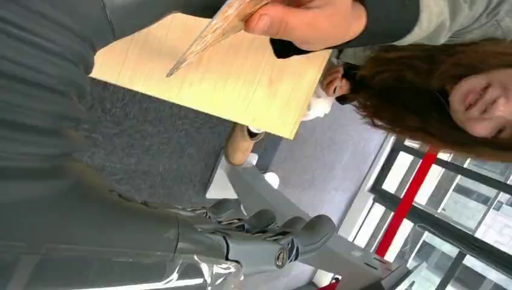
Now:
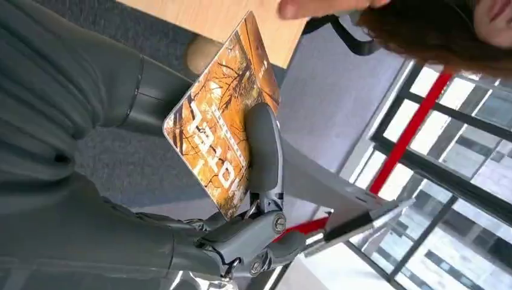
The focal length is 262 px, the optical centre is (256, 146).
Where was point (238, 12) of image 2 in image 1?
[250, 94]
